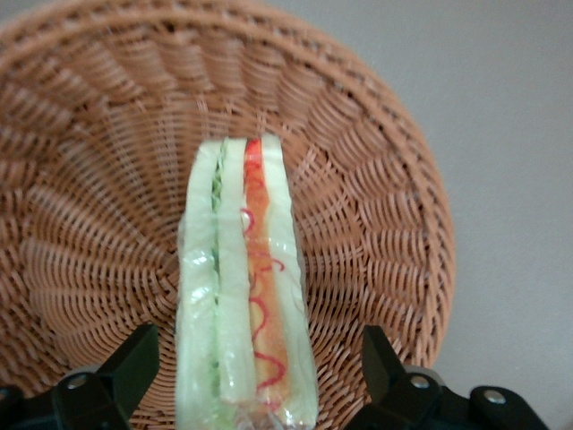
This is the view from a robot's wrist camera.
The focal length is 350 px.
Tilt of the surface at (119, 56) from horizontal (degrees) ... 56
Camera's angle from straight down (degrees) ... 11
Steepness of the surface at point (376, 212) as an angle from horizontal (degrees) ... 59
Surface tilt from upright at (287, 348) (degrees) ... 38
